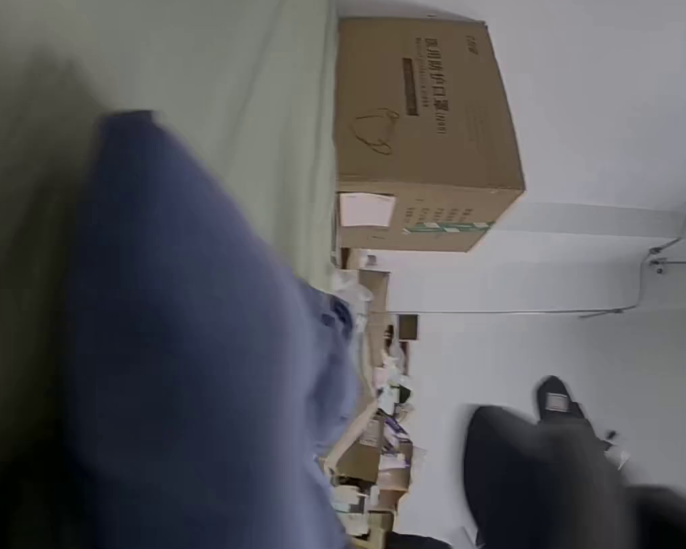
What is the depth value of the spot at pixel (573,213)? It's roughly 242.3 cm from the lens.
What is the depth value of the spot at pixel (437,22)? It's roughly 102.5 cm from the lens.
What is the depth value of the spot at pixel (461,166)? It's roughly 90.1 cm from the lens.
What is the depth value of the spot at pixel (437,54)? It's roughly 98.9 cm from the lens.
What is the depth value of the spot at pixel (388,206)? It's roughly 100.0 cm from the lens.
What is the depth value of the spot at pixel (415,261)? It's roughly 322.6 cm from the lens.
